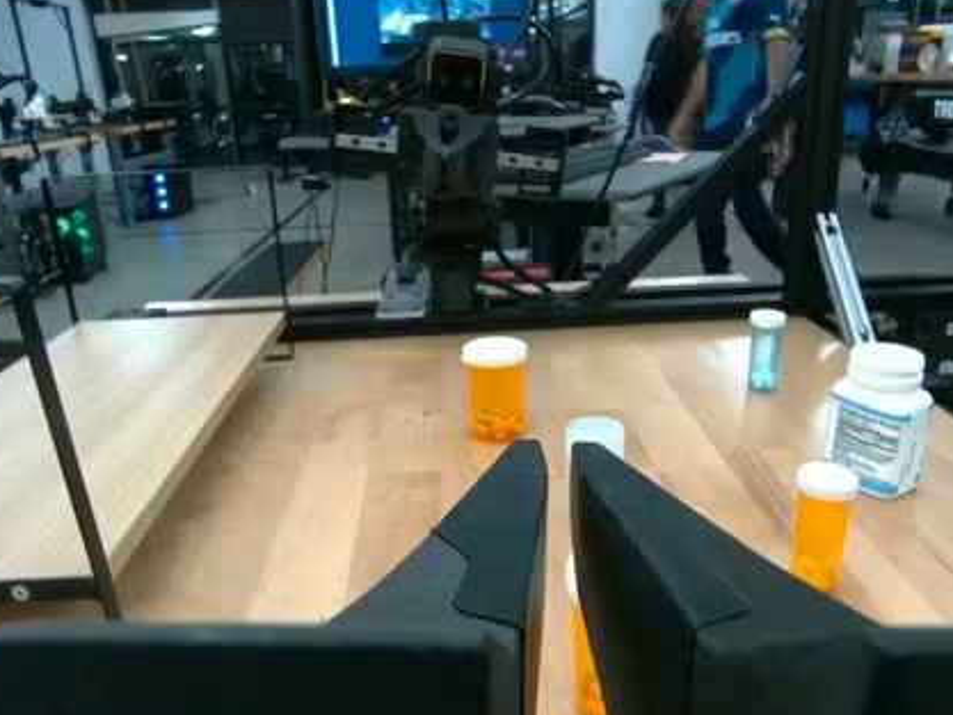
What about the cap near <826, 480>, within 10 centimetres of the jaw tips? Format: JSON
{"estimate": false}
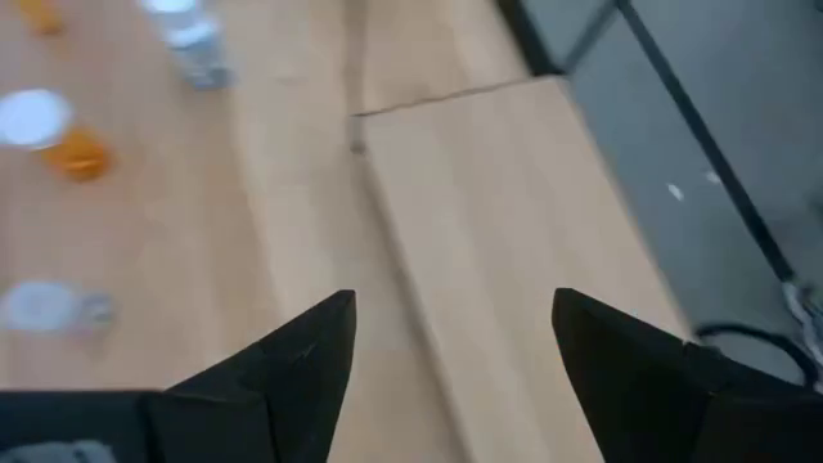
What about the small orange bottle near <41, 129>, within 75 centimetres of the jaw tips? Format: JSON
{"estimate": true}
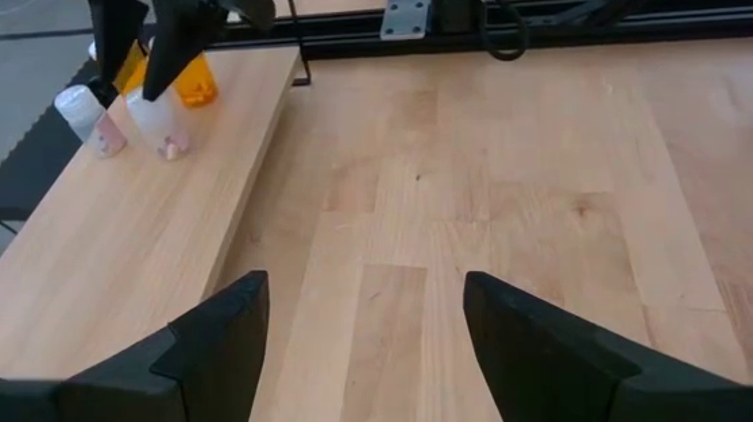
What about the white bottle near <80, 108>, within 28 centimetres of the jaw tips? Format: JSON
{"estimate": false}
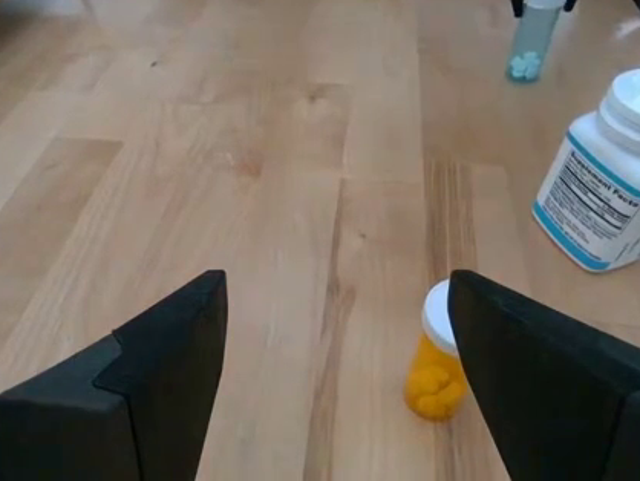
What about the white cap near <434, 333>, within 3 centimetres of the jaw tips? Format: JSON
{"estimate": false}
